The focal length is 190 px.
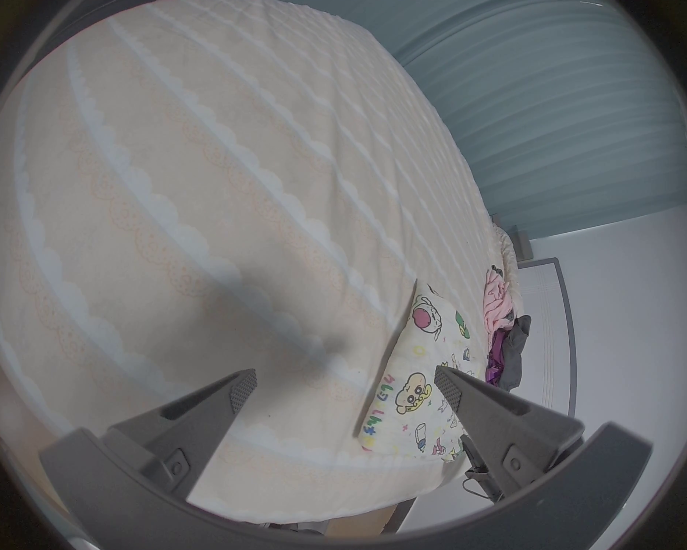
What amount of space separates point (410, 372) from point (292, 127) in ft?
0.897

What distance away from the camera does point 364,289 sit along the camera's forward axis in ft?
0.623

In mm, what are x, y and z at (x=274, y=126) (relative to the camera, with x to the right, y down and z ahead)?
(-66, -143, 149)

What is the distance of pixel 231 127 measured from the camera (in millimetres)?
122

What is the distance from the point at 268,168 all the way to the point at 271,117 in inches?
2.63

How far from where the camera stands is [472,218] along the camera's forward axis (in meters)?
0.612

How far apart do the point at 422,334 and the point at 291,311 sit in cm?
13.9

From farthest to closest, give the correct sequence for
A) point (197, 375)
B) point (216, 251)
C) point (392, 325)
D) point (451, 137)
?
point (451, 137) → point (392, 325) → point (216, 251) → point (197, 375)

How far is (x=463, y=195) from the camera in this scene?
1.935ft

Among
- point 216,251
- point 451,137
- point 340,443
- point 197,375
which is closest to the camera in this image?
point 197,375

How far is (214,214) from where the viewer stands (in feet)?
0.365

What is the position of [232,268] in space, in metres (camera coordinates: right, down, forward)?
(-0.073, -0.005, 0.115)

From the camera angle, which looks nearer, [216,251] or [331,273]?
[216,251]

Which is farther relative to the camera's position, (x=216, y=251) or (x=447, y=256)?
(x=447, y=256)

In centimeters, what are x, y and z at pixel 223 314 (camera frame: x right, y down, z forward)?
(-7.6, 2.4, 10.7)

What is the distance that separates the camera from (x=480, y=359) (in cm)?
44.6

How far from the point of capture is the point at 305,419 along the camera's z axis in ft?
0.407

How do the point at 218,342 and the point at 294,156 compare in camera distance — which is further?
the point at 294,156

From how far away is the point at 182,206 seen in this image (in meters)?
0.097

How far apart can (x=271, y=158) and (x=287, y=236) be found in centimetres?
7.2

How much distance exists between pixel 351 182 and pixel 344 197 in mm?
28

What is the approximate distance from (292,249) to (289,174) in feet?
0.227

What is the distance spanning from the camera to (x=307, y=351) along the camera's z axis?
0.456 feet
